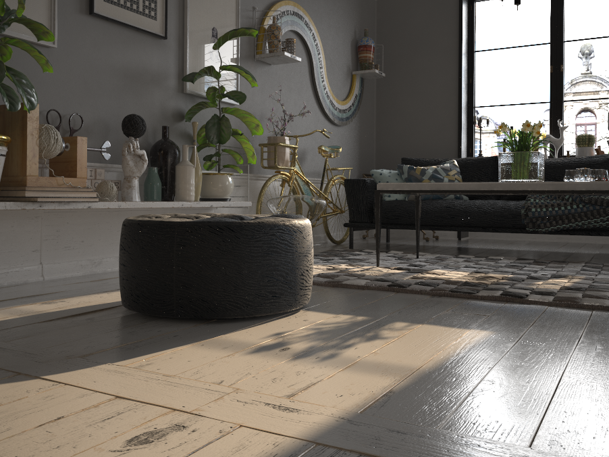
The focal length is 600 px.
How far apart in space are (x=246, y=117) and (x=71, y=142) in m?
1.37

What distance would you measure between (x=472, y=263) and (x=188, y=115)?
2.03 m

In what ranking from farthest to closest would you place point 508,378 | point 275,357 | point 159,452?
1. point 275,357
2. point 508,378
3. point 159,452

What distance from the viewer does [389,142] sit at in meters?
6.50

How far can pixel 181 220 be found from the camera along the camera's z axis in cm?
206

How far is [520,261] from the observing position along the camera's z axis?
154 inches

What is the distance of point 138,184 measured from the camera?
3.28 meters

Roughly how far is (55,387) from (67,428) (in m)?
0.26

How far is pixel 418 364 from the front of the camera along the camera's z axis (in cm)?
152

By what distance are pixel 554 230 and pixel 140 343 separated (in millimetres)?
3289

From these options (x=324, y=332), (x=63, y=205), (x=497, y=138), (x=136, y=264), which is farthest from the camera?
(x=497, y=138)

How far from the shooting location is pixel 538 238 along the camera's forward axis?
604 centimetres

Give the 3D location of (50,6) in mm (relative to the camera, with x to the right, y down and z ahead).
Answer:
(-1267, -1108, 2944)

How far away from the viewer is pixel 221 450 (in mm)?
1004

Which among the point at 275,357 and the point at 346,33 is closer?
the point at 275,357

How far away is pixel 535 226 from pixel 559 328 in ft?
7.73

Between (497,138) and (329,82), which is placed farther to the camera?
(497,138)

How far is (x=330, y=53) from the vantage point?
5612 mm

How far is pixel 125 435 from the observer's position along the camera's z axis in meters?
1.06

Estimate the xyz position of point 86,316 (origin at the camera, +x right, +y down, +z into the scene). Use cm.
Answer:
(-77, 31, 213)

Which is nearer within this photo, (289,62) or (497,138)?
(289,62)

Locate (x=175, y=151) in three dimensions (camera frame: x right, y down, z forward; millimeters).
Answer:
(-763, -459, 3531)

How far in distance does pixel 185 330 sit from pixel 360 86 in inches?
186
